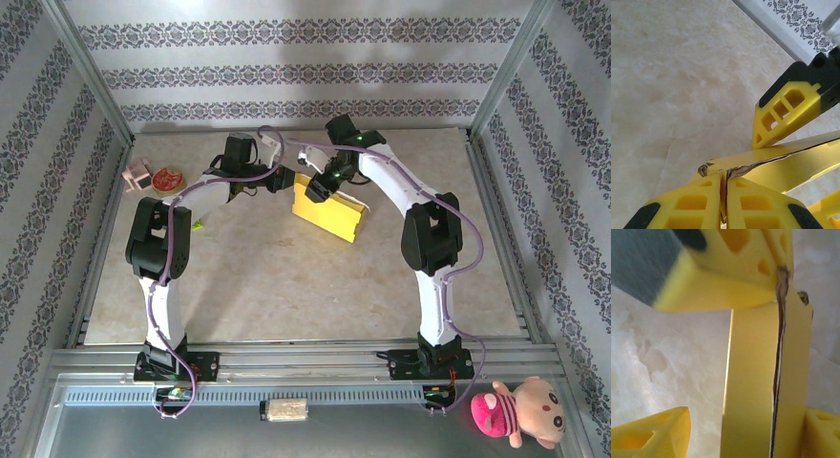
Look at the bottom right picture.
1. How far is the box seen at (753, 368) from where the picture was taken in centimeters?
7.8 cm
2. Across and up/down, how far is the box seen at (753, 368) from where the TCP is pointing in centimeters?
Right by 0.3 cm and up by 2.8 cm
